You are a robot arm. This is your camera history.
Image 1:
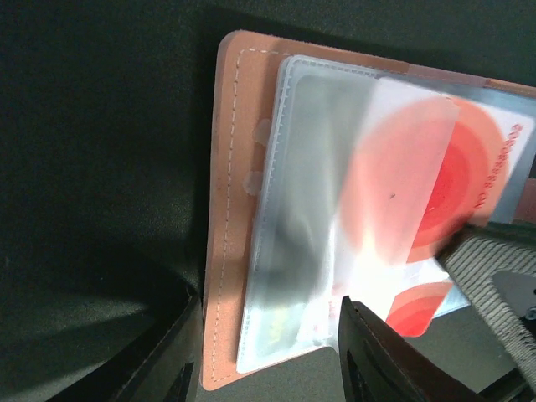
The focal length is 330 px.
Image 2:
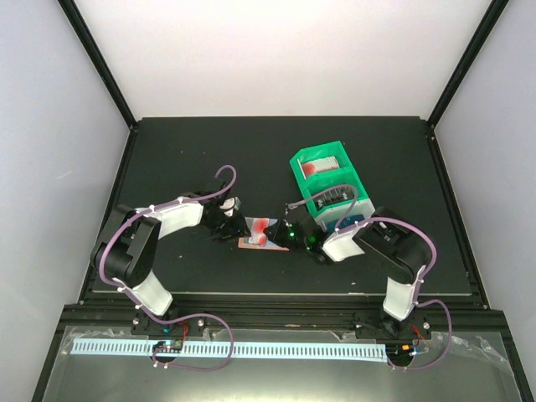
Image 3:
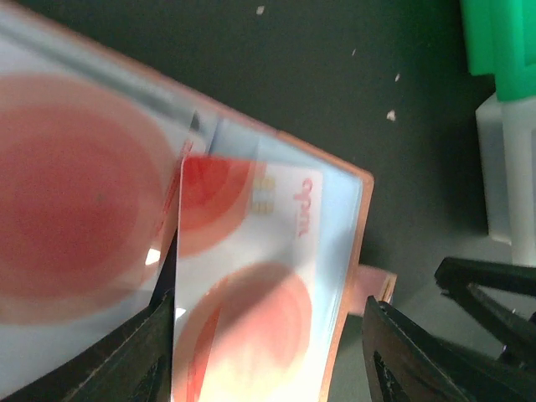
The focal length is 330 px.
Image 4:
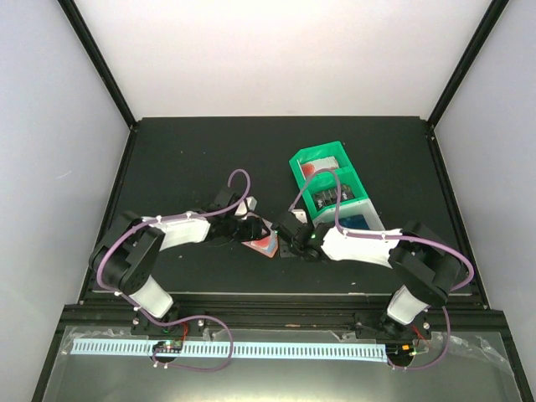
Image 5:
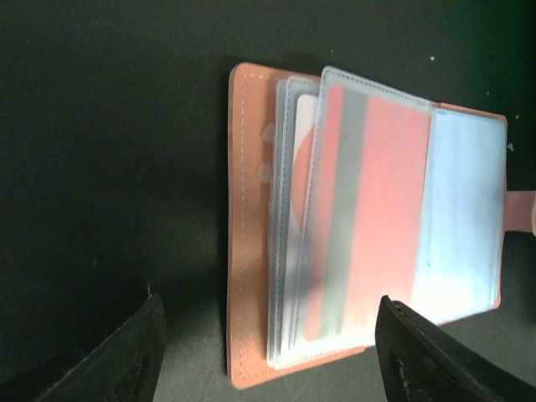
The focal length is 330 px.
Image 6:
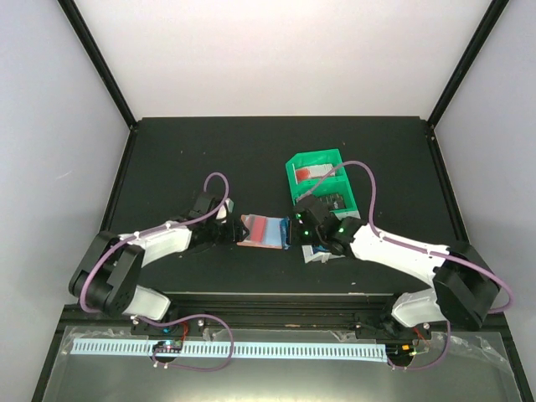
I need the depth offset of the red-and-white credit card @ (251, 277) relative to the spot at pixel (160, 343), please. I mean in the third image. roughly 2.6 cm
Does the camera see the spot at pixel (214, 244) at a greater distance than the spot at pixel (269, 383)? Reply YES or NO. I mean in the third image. NO
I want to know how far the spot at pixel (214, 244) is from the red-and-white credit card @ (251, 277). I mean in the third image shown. roughly 1.8 cm
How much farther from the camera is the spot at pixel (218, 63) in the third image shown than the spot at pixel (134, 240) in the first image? 2.0 cm
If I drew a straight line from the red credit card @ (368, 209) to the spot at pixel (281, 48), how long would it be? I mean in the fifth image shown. roughly 6.5 cm
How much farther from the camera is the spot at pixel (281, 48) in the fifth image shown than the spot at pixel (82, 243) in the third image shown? 3.3 cm
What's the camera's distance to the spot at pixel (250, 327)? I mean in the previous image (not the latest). roughly 11.0 cm
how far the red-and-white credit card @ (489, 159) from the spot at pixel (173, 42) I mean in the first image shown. roughly 9.9 cm
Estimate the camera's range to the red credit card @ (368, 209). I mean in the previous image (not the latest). roughly 12.1 cm
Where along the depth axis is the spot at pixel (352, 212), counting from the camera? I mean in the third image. roughly 13.8 cm
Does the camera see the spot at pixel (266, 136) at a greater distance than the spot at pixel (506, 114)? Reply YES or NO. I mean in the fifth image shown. NO
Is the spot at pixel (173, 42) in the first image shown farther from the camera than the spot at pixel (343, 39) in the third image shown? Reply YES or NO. NO
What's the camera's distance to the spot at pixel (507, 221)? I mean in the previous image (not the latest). roughly 17.5 cm
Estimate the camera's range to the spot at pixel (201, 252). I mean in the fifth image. roughly 10.3 cm
